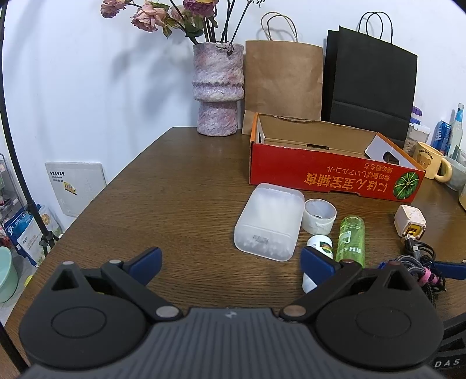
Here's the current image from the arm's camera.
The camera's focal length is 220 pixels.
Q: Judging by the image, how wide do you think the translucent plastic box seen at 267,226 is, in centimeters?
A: Approximately 6.2 centimeters.
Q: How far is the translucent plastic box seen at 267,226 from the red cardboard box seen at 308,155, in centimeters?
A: Just about 14.8 centimeters.
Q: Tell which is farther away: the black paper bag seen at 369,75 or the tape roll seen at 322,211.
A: I think the black paper bag.
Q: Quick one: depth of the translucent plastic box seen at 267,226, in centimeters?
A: 20.8 centimeters or so.
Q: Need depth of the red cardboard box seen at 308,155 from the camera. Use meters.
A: Close to 0.299 meters.
